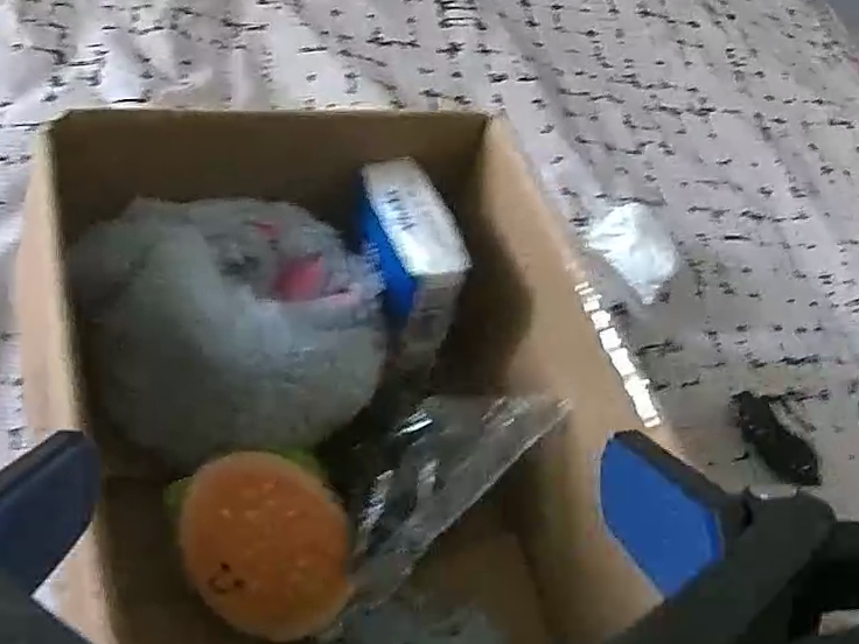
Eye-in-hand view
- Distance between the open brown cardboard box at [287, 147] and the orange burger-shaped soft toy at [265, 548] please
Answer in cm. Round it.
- 13 cm
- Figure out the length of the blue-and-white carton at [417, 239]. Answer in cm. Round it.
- 7 cm
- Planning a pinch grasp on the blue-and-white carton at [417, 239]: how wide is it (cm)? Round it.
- 3 cm
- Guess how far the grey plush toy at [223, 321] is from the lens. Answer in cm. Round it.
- 24 cm
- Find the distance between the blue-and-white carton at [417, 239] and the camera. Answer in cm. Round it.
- 27 cm
